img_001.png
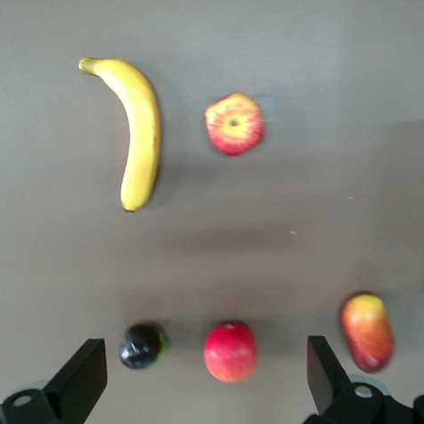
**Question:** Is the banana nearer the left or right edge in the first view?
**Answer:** left

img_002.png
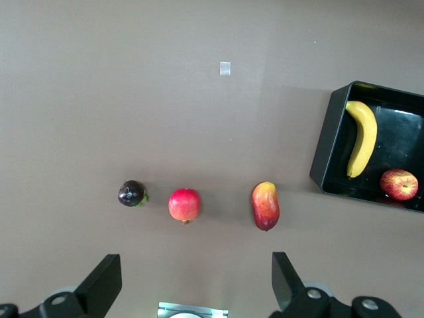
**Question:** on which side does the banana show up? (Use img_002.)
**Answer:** right

